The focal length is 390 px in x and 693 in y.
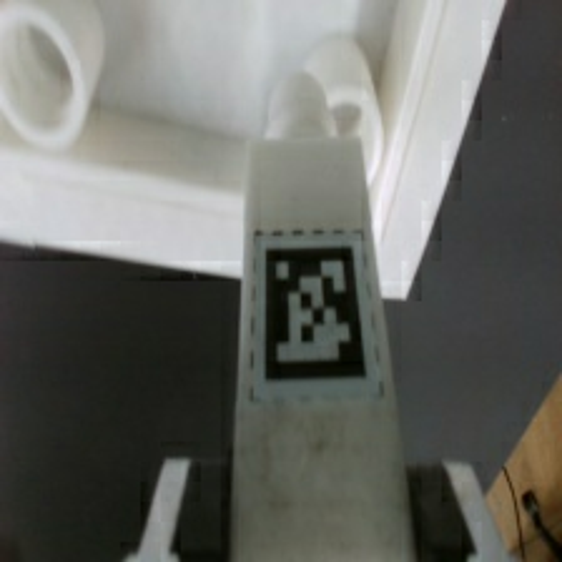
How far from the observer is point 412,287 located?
23.0cm

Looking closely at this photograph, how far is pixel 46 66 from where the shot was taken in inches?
6.05

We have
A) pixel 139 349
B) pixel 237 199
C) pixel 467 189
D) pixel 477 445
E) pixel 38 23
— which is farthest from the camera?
pixel 477 445

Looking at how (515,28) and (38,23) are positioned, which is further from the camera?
(515,28)

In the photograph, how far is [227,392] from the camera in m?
0.260

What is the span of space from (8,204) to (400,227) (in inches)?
6.38

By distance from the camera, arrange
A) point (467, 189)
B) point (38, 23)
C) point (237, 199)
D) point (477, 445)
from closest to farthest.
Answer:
point (38, 23) → point (237, 199) → point (467, 189) → point (477, 445)

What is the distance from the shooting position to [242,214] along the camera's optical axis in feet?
0.540

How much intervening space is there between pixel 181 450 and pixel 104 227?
0.476ft

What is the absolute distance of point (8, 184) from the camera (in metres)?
0.155

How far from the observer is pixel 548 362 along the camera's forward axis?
0.267 metres

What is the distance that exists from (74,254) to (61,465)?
12.2cm

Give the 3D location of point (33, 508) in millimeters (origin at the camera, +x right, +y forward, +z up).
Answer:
(-193, 305, -100)

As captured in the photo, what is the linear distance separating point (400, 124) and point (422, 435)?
0.178 metres

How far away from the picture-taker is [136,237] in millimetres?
166

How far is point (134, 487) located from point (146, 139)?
191 mm

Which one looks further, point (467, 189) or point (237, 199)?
point (467, 189)

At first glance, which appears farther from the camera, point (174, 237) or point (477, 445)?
point (477, 445)

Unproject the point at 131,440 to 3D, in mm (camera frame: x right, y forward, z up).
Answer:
(-106, 275, -64)

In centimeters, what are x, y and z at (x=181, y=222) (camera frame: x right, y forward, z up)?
(-4.3, 16.4, 1.3)

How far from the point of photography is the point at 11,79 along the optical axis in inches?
5.56

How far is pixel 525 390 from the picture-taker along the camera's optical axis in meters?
0.277

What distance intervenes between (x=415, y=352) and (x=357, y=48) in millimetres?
133
